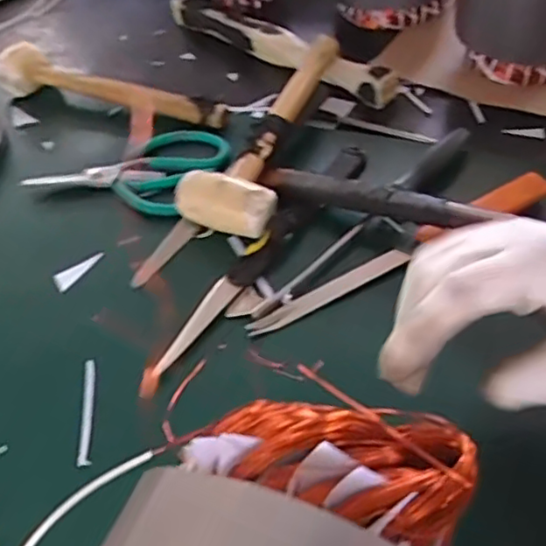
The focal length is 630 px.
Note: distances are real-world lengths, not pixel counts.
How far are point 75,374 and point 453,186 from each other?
0.360m

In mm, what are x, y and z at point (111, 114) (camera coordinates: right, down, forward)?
(-171, -171, 710)

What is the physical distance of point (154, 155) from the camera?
0.640 meters

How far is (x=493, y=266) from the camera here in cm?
25.7

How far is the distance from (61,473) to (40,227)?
0.243 m

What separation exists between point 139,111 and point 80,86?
8.8 cm

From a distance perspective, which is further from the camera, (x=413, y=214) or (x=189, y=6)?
(x=189, y=6)

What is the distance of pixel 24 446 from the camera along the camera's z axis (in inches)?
17.72

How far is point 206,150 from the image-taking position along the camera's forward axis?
0.624 m

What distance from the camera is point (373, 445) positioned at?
0.731 feet

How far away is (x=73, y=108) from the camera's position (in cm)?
72.2

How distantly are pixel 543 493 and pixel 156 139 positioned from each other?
490 millimetres

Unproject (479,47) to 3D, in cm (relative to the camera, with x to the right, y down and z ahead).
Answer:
(22.5, -24.5, 67.5)

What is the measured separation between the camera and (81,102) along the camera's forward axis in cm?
72.7

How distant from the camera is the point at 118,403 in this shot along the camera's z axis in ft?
1.499

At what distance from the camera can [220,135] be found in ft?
2.106

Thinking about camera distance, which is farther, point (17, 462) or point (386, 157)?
point (386, 157)

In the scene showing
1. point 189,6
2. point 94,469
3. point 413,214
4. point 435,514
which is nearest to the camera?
point 435,514

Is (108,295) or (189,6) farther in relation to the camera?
(189,6)

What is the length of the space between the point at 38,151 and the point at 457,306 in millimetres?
540

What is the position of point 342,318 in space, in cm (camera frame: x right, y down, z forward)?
(5.2, 3.4, 46.3)

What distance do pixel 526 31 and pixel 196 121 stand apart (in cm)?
34.7

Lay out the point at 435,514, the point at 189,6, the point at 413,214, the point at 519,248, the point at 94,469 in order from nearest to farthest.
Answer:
the point at 435,514
the point at 519,248
the point at 94,469
the point at 413,214
the point at 189,6
